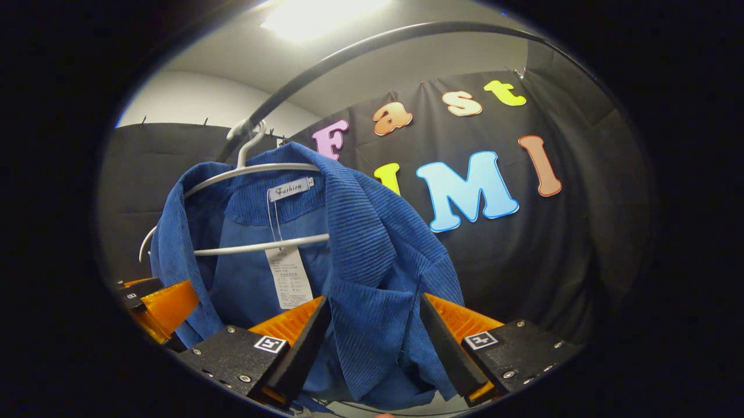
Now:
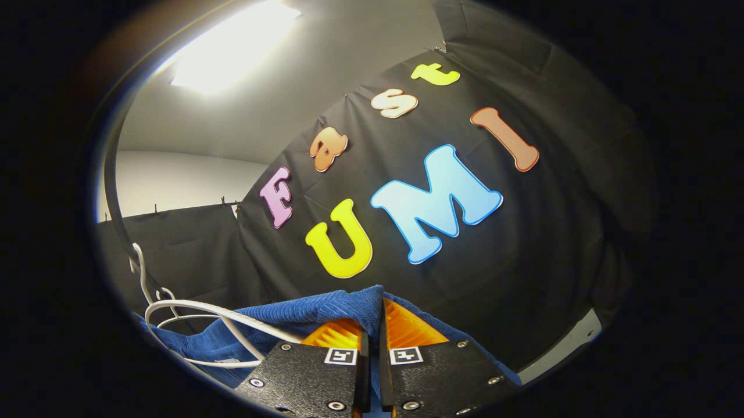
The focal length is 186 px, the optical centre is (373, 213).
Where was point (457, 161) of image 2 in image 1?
[495, 167]
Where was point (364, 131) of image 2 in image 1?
[429, 116]
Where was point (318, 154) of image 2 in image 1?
[381, 120]
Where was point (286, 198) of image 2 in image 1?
[337, 146]
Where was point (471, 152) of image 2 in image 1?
[509, 165]
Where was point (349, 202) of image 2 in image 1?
[395, 166]
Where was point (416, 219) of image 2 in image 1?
[447, 197]
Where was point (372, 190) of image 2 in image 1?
[419, 163]
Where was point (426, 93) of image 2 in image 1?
[492, 105]
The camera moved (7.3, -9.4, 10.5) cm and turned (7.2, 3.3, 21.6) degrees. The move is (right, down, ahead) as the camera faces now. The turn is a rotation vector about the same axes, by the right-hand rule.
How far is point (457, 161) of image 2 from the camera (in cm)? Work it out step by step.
In image 1: (495, 167)
Lens distortion: too large to triangulate
Depth by eye ≈ 53.3 cm
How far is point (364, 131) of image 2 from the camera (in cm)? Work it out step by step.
In image 1: (429, 116)
Lens distortion: too large to triangulate
Depth by eye ≈ 74.3 cm
